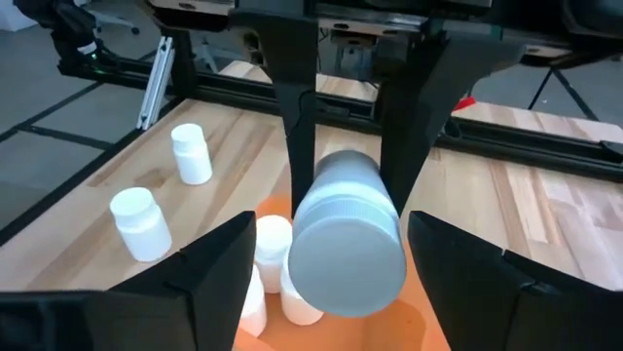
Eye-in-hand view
<question>To centre the white cap at (x=187, y=135) in the photo, should the white cap at (x=187, y=135) be slid right or left, as seen from the camera?</question>
<answer>right</answer>
<question>Taking max over x of the image's centre point and the white cap at (x=187, y=135), which would be picked, the centre or the object?</question>
<answer>the centre</answer>
